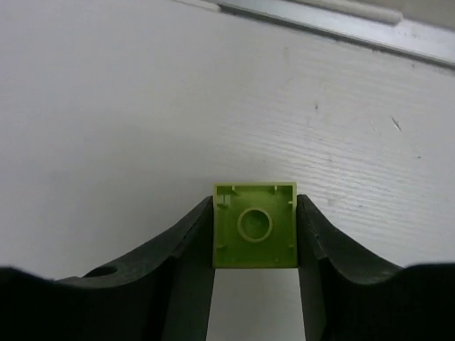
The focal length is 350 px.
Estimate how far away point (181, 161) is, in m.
0.192
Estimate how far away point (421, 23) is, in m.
0.213
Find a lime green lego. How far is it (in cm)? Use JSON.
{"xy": [255, 213], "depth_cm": 13.6}
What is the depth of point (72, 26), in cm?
19.8
